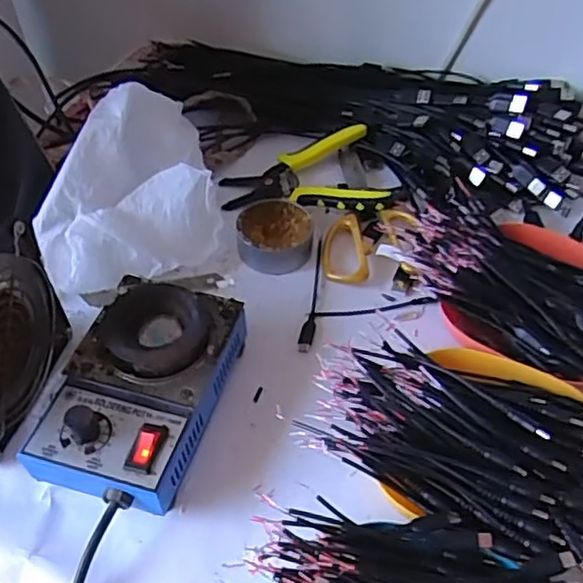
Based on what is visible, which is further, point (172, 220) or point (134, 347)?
point (172, 220)

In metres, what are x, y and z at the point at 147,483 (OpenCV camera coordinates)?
(-0.084, 0.112, 0.349)

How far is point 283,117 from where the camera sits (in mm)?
624

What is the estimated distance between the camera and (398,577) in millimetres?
311

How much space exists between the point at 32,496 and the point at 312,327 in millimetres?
227

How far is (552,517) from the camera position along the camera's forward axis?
0.326 metres

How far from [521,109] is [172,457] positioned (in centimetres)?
46.8

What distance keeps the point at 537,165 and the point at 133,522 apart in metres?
0.456

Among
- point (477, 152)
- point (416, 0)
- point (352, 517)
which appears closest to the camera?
point (352, 517)

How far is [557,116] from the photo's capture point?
1.957 feet

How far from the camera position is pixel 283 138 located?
625 mm

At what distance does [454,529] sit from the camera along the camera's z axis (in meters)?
0.333

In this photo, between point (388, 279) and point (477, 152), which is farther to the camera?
point (477, 152)

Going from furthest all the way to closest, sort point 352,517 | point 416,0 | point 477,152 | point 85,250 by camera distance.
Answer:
point 416,0 > point 477,152 > point 85,250 > point 352,517

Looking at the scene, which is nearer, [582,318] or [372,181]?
[582,318]

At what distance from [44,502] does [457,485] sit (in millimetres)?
256

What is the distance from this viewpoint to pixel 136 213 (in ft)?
1.612

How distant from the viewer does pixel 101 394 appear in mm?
388

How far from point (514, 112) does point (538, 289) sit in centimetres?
23.7

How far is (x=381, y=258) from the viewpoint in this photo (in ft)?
1.679

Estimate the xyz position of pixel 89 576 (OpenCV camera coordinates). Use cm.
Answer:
(-11.8, 16.6, 34.5)

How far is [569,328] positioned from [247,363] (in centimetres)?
23.1

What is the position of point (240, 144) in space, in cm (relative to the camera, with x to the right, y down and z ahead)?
(-4.9, -14.1, 61.0)
